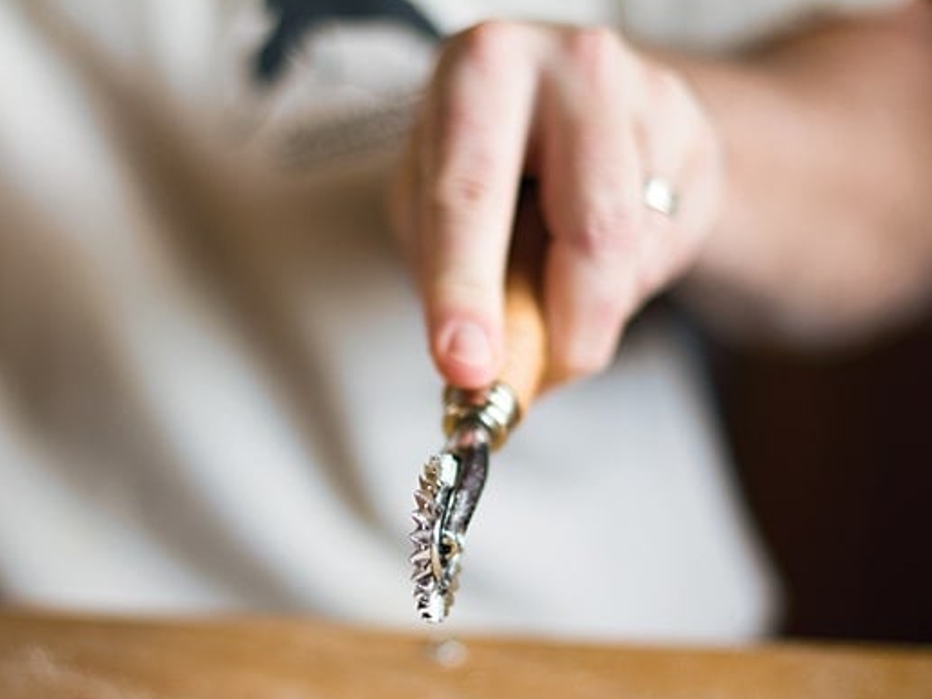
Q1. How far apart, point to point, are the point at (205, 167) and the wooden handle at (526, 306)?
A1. 192mm

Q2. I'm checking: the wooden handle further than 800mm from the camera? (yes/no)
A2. no

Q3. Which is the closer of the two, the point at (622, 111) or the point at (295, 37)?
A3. the point at (622, 111)

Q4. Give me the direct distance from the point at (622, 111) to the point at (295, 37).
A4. 180mm

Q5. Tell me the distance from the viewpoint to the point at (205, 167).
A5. 682mm

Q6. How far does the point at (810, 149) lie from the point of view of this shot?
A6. 677mm

